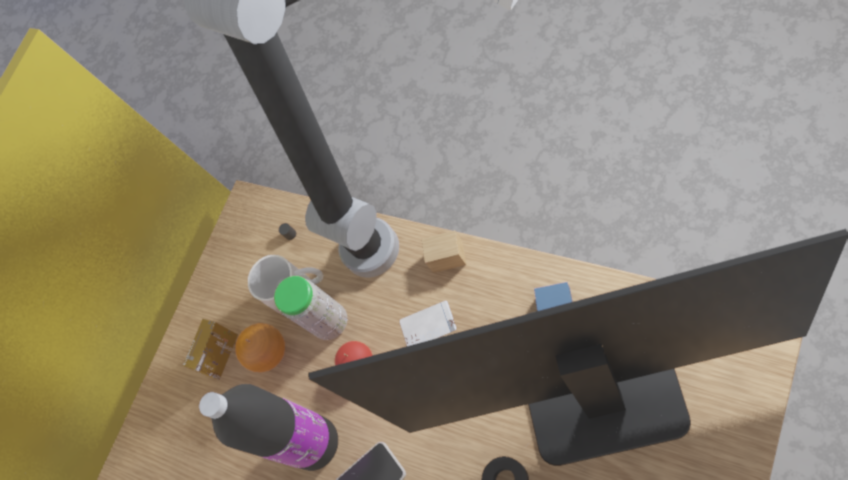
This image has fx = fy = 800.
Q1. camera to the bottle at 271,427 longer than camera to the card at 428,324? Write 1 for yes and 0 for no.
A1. 0

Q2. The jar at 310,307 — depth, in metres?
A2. 1.2 m.

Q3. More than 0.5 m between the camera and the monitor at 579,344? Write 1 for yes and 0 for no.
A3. 1

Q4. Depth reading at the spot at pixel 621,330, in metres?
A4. 0.9 m.

